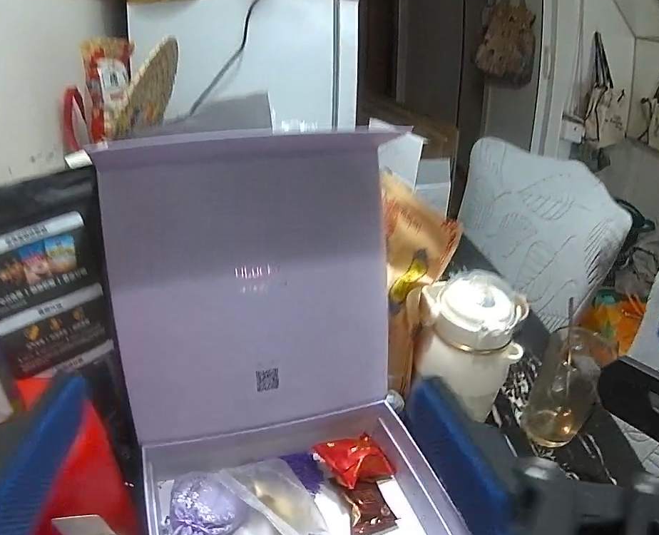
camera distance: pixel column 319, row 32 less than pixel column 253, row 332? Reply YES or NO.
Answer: NO
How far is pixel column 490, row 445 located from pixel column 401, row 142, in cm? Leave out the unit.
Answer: 77.7
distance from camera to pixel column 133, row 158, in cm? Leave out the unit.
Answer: 27.0
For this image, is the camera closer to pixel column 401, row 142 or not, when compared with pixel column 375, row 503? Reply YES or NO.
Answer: NO
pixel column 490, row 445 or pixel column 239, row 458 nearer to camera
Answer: pixel column 490, row 445
